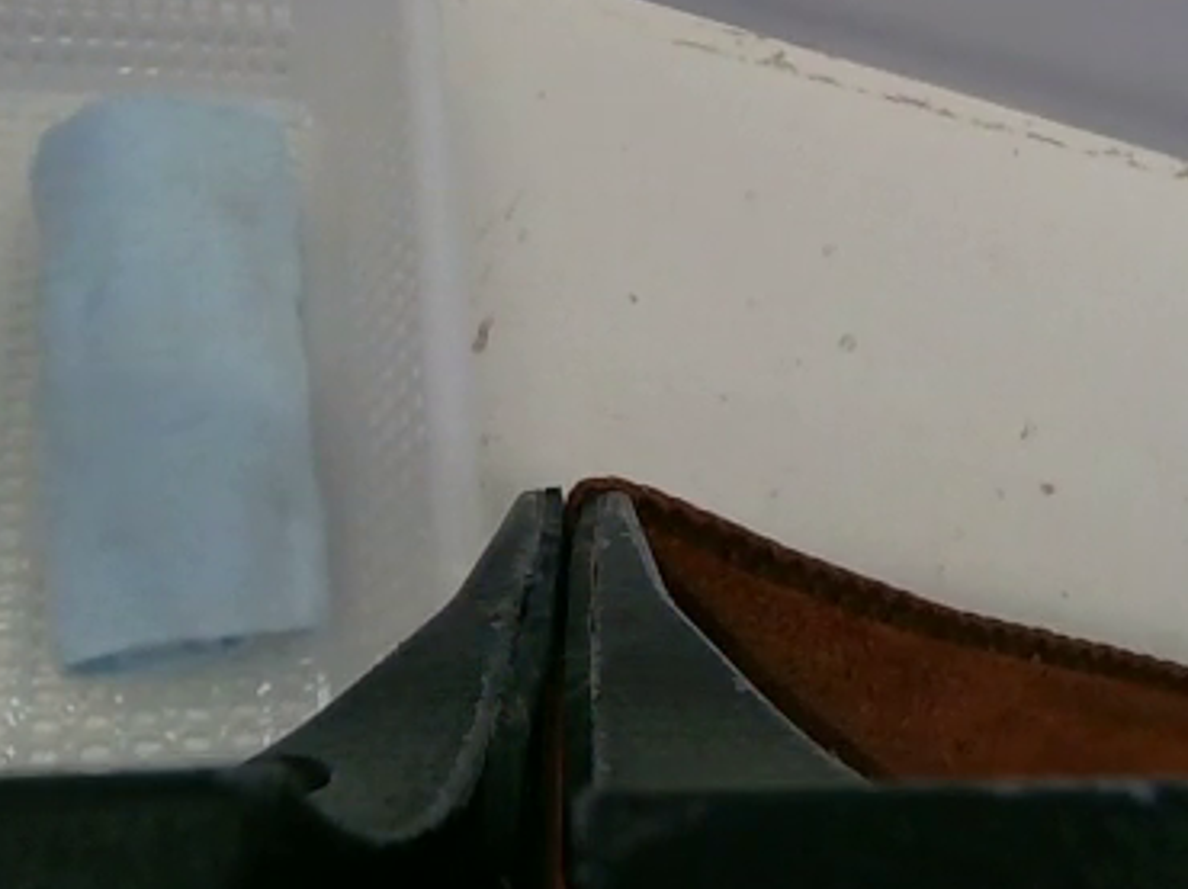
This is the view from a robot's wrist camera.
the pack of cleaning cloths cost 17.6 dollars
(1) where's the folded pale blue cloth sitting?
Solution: it's in the see-through plastic container on the left.
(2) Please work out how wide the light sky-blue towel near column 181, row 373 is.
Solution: 3.3 inches.
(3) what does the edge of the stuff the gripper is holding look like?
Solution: ridged, like stitching
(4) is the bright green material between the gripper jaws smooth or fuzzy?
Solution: the material at the gripper jaws isn't green, it's a rusty brown.
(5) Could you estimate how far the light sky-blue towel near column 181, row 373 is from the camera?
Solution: 15.6 inches.
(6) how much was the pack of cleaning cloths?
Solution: the pack of cleaning cloths cost 17.6 dollars.
